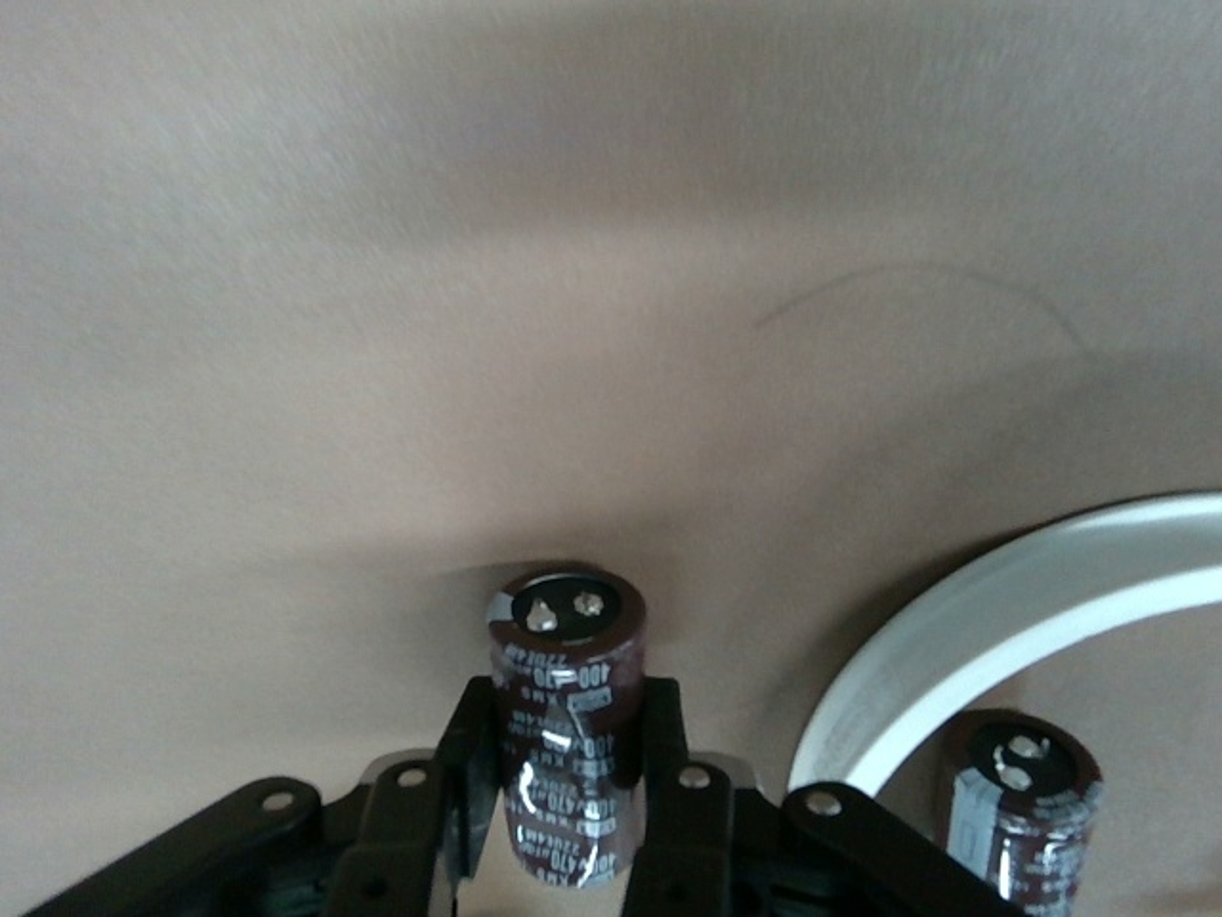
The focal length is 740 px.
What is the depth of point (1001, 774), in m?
0.16
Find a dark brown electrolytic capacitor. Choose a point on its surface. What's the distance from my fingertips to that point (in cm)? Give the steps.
Where the fingertips would meet: at (570, 746), depth ~ 16.4 cm
Dark brown electrolytic capacitor: at (564, 738), depth ~ 13.7 cm
Ahead = object depth - fingertip depth = 13.7 - 16.4 = -2.7 cm
Right of the fingertips ~ 0.1 cm
Down from the fingertips ~ -1.2 cm
Distance = sqrt(ahead**2 + right**2 + down**2) = sqrt((-2.7)**2 + 0.1**2 + (-1.2)**2) = 3.0 cm
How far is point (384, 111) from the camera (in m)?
0.12
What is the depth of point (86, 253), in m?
0.13
